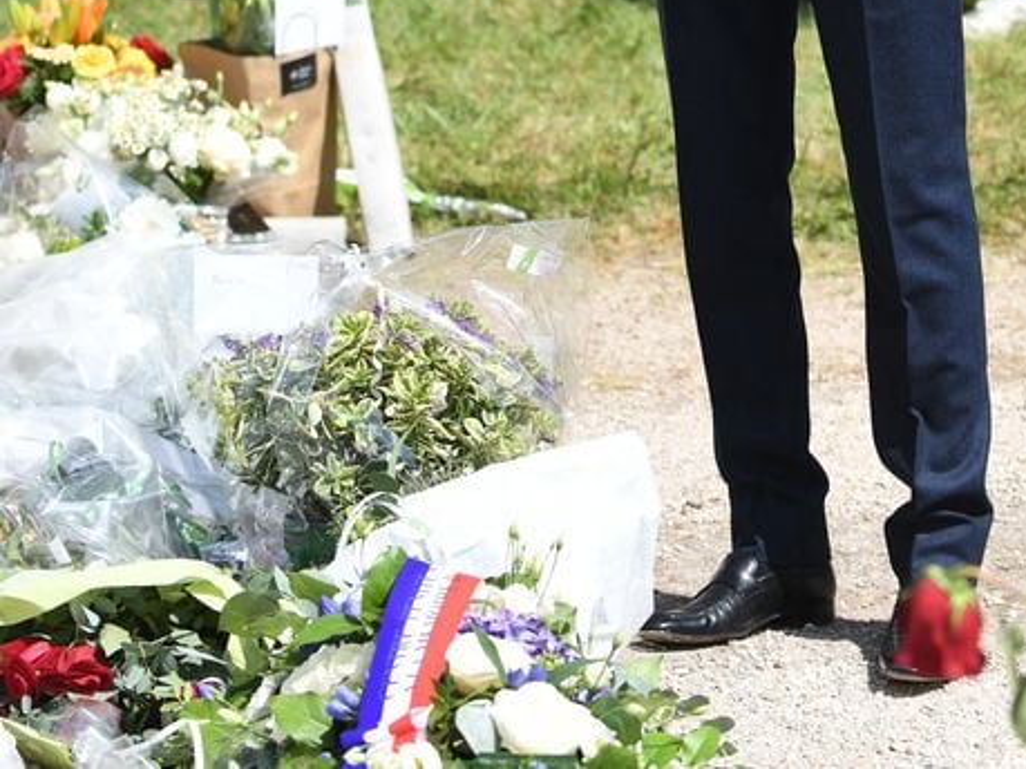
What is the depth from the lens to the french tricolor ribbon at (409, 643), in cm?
600.5
